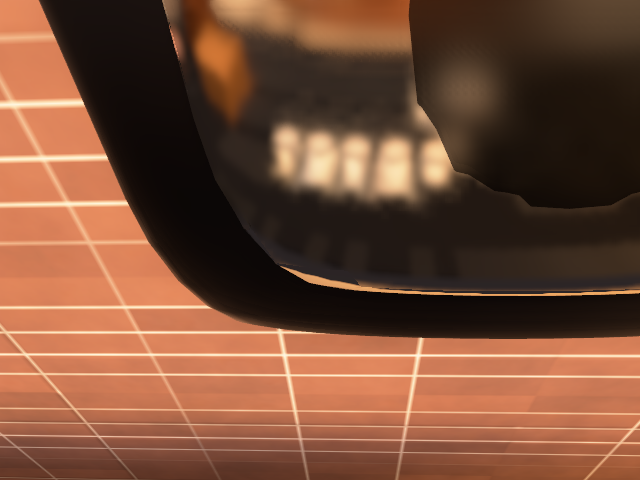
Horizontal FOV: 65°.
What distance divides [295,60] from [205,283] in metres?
0.355

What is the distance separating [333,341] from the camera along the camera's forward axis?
939 millimetres

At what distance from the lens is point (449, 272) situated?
23.14 inches

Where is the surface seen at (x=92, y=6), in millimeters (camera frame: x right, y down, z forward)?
(-185, -190, 410)

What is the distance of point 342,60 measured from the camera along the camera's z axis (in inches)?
15.98

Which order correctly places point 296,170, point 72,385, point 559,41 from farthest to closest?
point 72,385
point 296,170
point 559,41

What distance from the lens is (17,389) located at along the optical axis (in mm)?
1122

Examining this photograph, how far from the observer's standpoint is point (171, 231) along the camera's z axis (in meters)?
0.599

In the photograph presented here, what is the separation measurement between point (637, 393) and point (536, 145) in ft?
2.809

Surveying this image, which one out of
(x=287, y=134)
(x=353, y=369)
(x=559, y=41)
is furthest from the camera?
(x=353, y=369)

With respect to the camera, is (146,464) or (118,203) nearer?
(118,203)

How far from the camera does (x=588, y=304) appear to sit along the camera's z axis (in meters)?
0.643

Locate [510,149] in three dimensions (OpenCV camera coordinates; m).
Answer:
(0.171, -0.081, 0.453)

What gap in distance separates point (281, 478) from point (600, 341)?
3.243 feet

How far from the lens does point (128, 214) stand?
717 mm

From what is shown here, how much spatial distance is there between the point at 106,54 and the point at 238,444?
111.0 centimetres

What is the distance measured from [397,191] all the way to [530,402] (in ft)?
2.640

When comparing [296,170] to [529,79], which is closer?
[529,79]

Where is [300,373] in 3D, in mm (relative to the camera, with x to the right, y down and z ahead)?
(-40, 273, 1029)

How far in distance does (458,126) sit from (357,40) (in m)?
0.117

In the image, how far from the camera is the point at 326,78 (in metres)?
0.419

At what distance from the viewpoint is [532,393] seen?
105.9cm

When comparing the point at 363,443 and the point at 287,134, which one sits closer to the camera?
the point at 287,134
